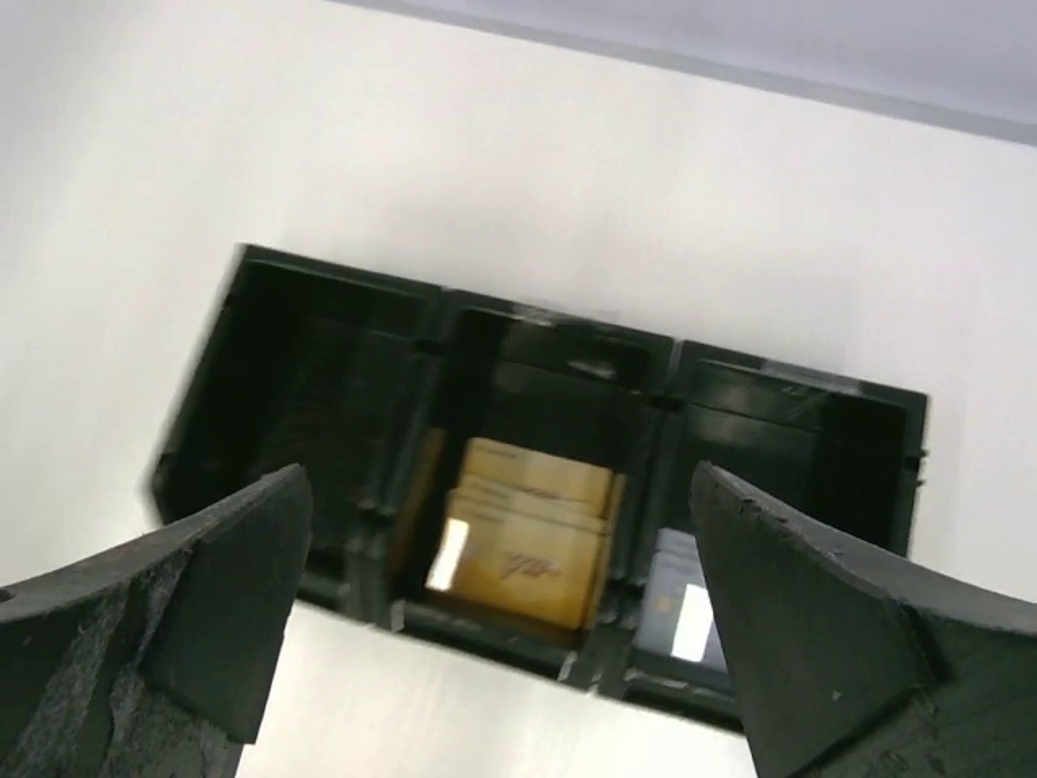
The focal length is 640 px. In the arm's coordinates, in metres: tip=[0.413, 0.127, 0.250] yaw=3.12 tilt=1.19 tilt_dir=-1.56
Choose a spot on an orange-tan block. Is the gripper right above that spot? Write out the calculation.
Orange-tan block: at (525, 527)
Where the gripper would land: (538, 552)
Offset right in the picture ≈ -0.007 m
Offset up in the picture ≈ 0.014 m
Picture right, in the arm's axes = (cos(yaw), sin(yaw)) = (cos(3.12), sin(3.12)) = (-1.000, 0.022)
Picture up, in the arm's axes = (-sin(yaw), cos(yaw)) = (-0.022, -1.000)
Move = offset right * picture right + offset up * picture up = -0.007 * (-1.000, 0.022) + 0.014 * (-0.022, -1.000) = (0.007, -0.014) m
New position = tip + move = (0.413, 0.127) + (0.007, -0.014) = (0.420, 0.113) m
Distance to move = sqrt(0.007^2 + (-0.014)^2) = 0.016 m
Lined up (within 0.02 m)? 0.016 < 0.02, so yes
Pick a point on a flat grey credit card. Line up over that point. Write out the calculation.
Flat grey credit card: at (684, 608)
Where the gripper would land: (538, 552)
Offset right in the picture ≈ 0.082 m
Offset up in the picture ≈ -0.031 m
Picture right, in the arm's axes = (cos(yaw), sin(yaw)) = (cos(3.12), sin(3.12)) = (-1.000, 0.022)
Picture up, in the arm's axes = (-sin(yaw), cos(yaw)) = (-0.022, -1.000)
Move = offset right * picture right + offset up * picture up = 0.082 * (-1.000, 0.022) + (-0.031) * (-0.022, -1.000) = (-0.081, 0.033) m
New position = tip + move = (0.413, 0.127) + (-0.081, 0.033) = (0.332, 0.160) m
Distance to move = sqrt((-0.081)^2 + 0.033^2) = 0.087 m
Already lined up (within 0.02 m)? 0.087 >= 0.02, so no
